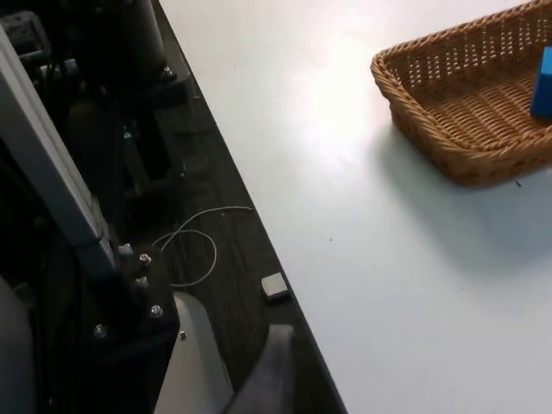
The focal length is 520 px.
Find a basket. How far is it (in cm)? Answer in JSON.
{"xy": [470, 96], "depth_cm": 60.9}
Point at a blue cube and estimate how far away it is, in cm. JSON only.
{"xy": [543, 82], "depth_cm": 54.4}
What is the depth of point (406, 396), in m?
0.40
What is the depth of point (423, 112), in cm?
51.3
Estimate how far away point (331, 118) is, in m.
0.62
